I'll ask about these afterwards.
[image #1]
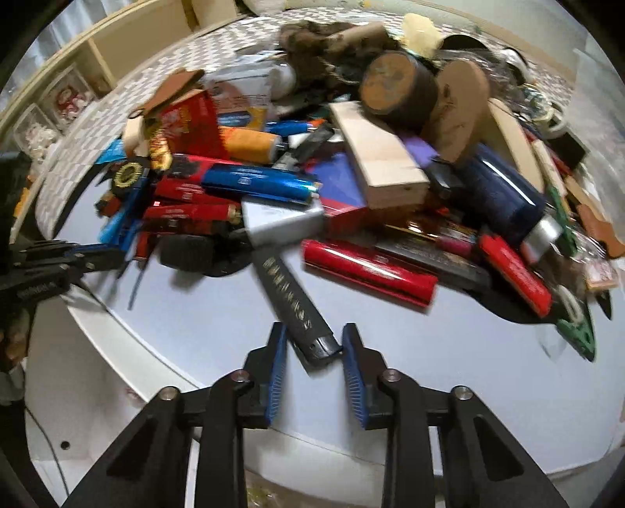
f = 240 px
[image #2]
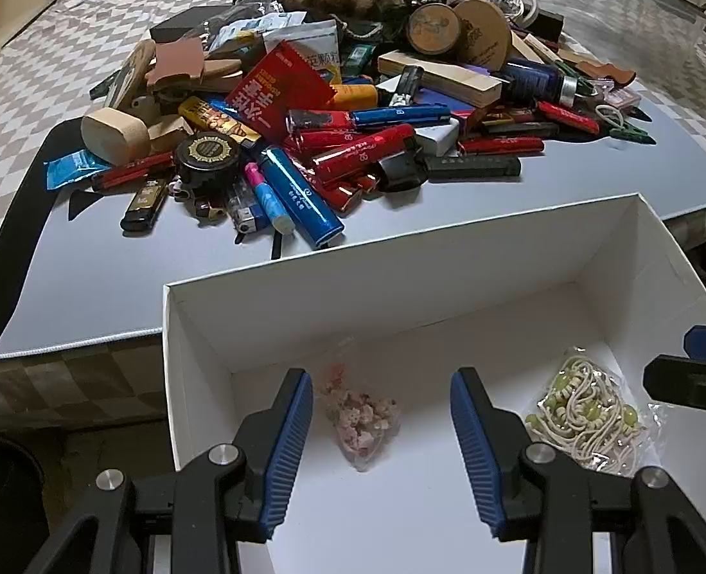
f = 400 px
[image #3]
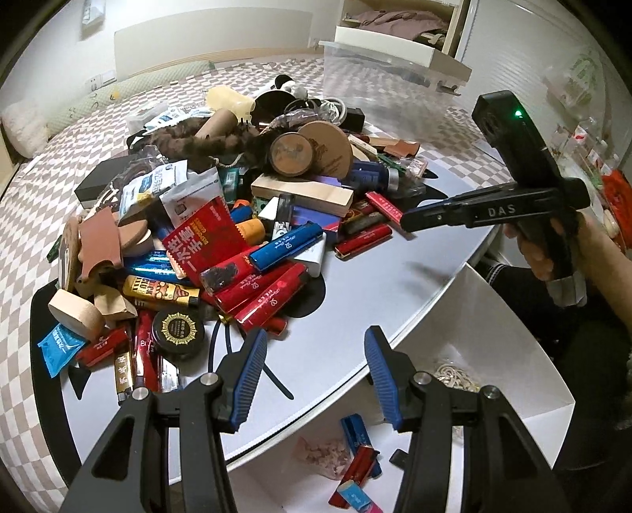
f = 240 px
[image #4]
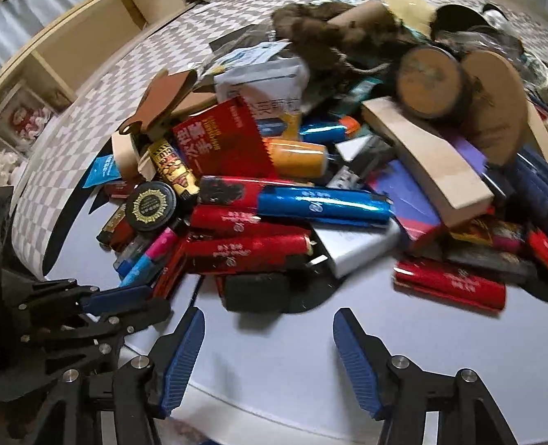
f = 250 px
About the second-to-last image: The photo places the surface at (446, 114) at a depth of 29 inches.
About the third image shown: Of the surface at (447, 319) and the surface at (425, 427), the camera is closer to the surface at (425, 427).
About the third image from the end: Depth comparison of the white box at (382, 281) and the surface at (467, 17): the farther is the surface at (467, 17).
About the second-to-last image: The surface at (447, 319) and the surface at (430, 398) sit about 8 inches from each other.
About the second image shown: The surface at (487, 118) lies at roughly 12 inches from the camera.
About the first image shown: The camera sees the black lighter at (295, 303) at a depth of 5 inches.
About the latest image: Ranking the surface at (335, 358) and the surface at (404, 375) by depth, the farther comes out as the surface at (335, 358).
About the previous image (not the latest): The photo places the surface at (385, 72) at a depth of 14 inches.
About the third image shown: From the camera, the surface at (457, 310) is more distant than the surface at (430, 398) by 6 inches.
